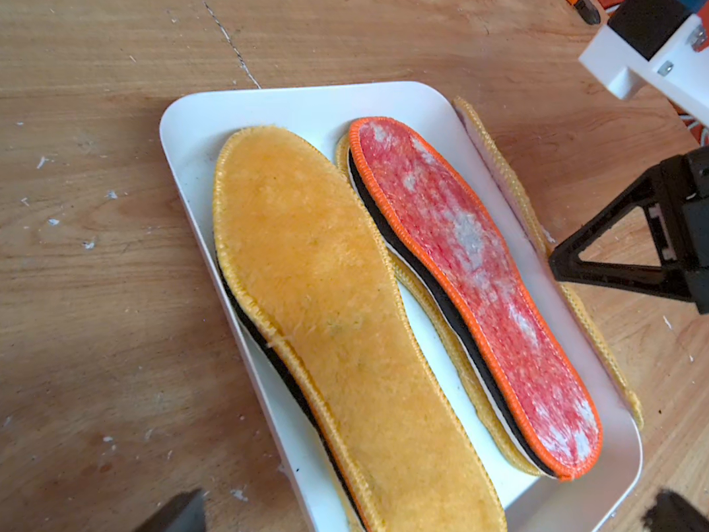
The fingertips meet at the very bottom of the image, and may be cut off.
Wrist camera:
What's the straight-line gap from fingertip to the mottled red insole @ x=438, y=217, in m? About 0.197 m straight-line.
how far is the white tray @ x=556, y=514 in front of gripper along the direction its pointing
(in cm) 9.4 cm along the approach axis.
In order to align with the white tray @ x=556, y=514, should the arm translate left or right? My answer: right.
